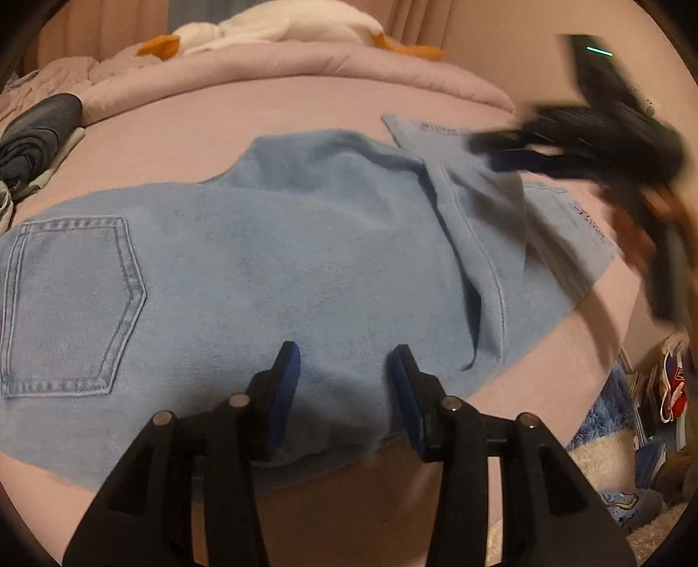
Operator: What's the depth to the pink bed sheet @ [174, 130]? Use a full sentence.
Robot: The distance from the camera to the pink bed sheet @ [174, 130] is 0.224 m.
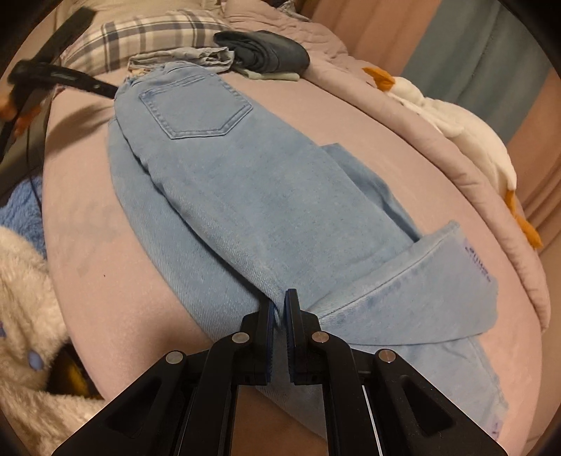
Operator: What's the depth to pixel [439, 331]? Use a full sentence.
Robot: The distance from the camera to pixel [439, 331] is 0.139 m.
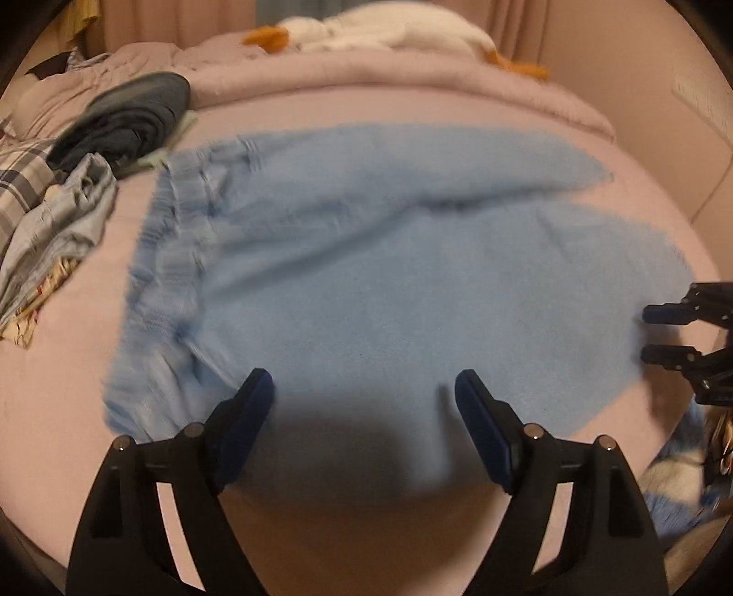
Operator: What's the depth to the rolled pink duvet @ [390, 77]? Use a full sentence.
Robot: The distance from the camera to the rolled pink duvet @ [390, 77] is 0.407 m.
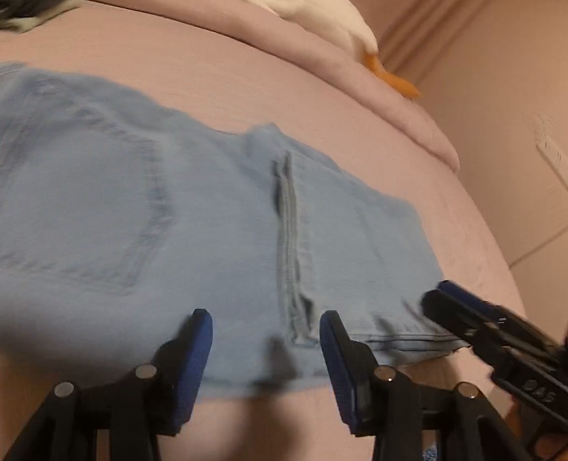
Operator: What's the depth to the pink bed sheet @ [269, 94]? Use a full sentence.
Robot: The distance from the camera to the pink bed sheet @ [269, 94] is 0.360 m.
